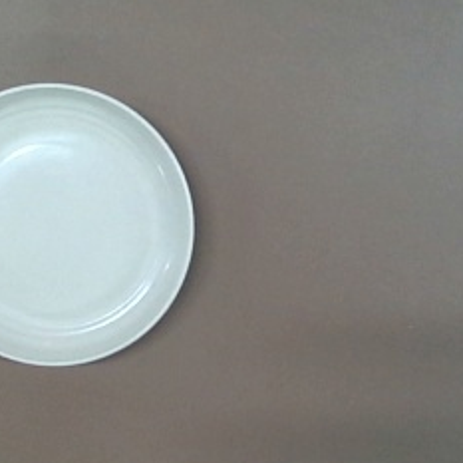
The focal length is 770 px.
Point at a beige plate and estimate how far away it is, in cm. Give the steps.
Pixel: (50, 227)
Edges: (52, 84), (52, 366)
Size in pixels = 366 - 84 = 282 px
Real size ≈ 20.0 cm
Distance = focal length × real size / size in pixels = 770 × 20.0 / 282 = 54.6 cm
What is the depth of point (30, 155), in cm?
54.7
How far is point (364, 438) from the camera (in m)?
0.60
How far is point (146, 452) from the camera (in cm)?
60.0
